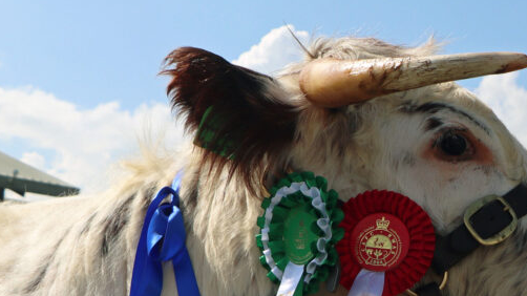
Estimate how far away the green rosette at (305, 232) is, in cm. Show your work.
Opposite edges: (305, 172), (305, 292)
Actual size ≈ 30.1 cm
Size in pixels = 292 - 172 = 120 px
Focal length ≈ 900 px
Depth = focal length * actual size / size in pixels = 900 * 30.1 / 120 = 225.8 cm
